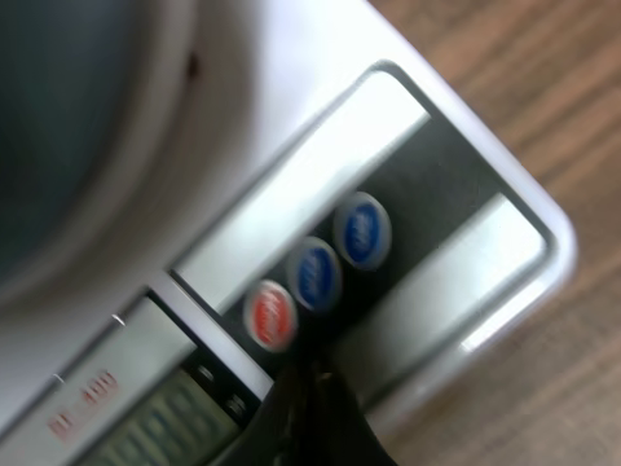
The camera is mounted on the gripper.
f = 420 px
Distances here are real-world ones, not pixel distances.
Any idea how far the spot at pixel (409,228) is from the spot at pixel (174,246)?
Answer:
The spot at pixel (409,228) and the spot at pixel (174,246) are 5 cm apart.
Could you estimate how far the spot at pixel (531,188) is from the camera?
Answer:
The spot at pixel (531,188) sits 9 cm from the camera.
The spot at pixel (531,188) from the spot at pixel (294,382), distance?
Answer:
The vector from the spot at pixel (531,188) to the spot at pixel (294,382) has a length of 6 cm.
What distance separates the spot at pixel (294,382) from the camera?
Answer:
Along the camera's viewing axis, the spot at pixel (294,382) is 8 cm out.
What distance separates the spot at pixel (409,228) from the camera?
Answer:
The spot at pixel (409,228) has a depth from the camera of 9 cm.
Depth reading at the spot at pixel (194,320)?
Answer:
The distance from the camera to the spot at pixel (194,320) is 10 cm.
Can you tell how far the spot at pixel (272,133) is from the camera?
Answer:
From where the picture was taken, the spot at pixel (272,133) is about 9 cm away.
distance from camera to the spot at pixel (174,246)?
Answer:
The spot at pixel (174,246) appears at a camera distance of 10 cm.
